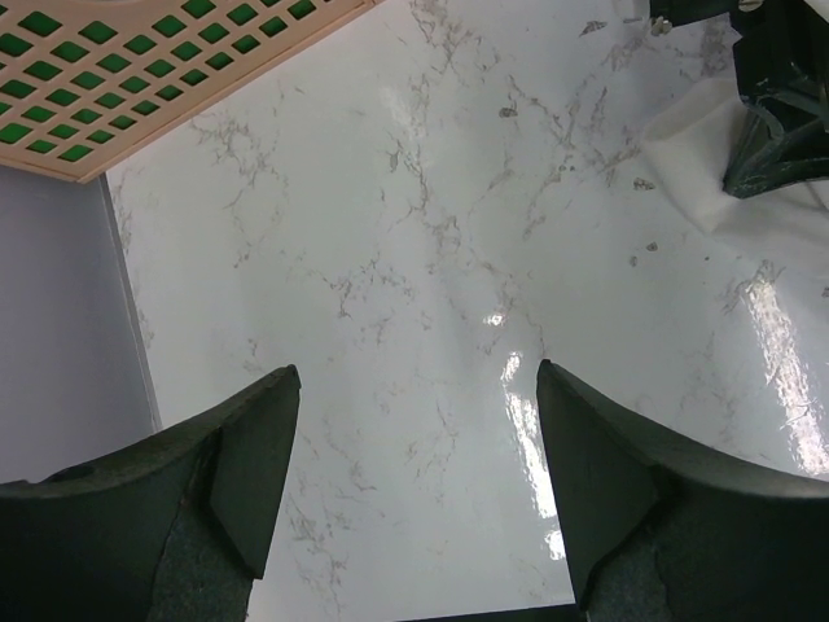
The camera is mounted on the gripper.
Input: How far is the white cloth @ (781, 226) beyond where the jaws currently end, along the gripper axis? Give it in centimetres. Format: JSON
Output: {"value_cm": 11.4}
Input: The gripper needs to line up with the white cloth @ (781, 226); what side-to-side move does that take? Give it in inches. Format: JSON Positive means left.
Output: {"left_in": -7.2}
